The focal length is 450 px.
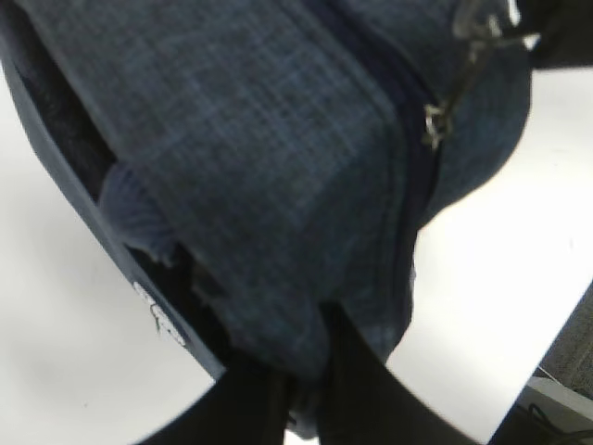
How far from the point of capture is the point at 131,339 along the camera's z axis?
23.4 cm

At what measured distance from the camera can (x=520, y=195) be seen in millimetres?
276

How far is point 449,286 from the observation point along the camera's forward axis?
0.839ft

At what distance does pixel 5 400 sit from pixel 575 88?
377 millimetres

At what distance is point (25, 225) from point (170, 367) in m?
0.111

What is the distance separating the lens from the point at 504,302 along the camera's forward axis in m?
0.256

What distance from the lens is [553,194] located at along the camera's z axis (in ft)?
0.913

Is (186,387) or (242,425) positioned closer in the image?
(242,425)

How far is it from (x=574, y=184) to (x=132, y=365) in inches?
10.77

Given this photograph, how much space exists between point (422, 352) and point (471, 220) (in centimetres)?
8.2

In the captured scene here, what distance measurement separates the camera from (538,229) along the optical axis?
0.887ft

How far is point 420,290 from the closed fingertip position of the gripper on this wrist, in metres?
0.150

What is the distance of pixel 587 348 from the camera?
91.3 centimetres

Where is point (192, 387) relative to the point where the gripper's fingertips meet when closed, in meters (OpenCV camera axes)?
(-0.055, 0.054, 0.109)

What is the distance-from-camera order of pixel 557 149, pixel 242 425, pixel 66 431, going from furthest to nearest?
pixel 557 149, pixel 66 431, pixel 242 425

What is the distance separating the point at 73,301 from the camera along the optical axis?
0.238 meters

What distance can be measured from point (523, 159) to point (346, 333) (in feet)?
0.774

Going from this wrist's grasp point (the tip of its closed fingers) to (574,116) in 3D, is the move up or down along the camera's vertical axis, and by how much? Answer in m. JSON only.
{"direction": "up", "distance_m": 0.094}

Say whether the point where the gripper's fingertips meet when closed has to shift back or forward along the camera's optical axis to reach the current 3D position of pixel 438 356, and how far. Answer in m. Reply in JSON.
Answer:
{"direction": "forward", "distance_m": 0.124}

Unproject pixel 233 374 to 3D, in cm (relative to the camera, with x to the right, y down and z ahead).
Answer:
(-1.1, 3.0, 8.2)

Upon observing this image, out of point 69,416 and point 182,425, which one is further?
point 69,416

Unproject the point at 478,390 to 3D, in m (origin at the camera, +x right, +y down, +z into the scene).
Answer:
(0.096, 0.097, 0.242)

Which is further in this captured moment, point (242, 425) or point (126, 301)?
point (126, 301)

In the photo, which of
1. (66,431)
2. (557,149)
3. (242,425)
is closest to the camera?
(242,425)

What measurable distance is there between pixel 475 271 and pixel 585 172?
0.325ft

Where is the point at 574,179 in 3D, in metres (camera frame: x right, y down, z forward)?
(0.170, -0.017, 0.282)

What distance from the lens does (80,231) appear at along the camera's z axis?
9.84 inches
